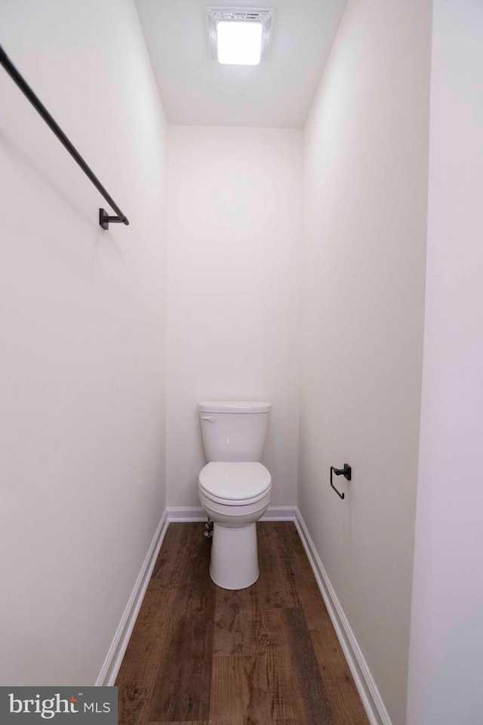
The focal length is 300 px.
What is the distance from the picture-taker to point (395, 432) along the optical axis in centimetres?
83

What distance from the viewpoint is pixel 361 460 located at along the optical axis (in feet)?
3.41

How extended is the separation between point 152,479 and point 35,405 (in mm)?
1123

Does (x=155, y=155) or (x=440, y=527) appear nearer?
(x=440, y=527)

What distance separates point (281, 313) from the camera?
1942 millimetres

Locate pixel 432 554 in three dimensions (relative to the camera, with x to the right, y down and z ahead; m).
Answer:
(0.46, 0.46, 0.74)

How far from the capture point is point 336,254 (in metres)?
1.31

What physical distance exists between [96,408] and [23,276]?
1.45 feet

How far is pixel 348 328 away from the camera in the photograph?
46.3 inches

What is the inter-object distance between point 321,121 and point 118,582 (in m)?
2.20

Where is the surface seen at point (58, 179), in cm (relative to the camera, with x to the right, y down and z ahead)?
(-42, -42, 70)

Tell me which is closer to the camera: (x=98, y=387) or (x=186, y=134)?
(x=98, y=387)

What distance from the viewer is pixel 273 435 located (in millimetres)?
1978

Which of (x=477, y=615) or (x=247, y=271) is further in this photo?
(x=247, y=271)

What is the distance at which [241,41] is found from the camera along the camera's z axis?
1.33 metres

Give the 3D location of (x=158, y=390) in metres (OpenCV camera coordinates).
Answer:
(-0.47, 0.16, 1.72)

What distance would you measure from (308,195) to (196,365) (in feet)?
3.97

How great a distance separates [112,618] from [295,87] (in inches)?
97.2

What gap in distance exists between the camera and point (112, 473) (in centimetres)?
103

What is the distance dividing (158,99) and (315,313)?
1.42 meters

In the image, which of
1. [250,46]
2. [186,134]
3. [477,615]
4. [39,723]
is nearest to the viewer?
[39,723]

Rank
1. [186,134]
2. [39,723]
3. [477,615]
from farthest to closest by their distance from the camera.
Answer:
[186,134]
[477,615]
[39,723]

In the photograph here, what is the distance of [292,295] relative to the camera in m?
1.94
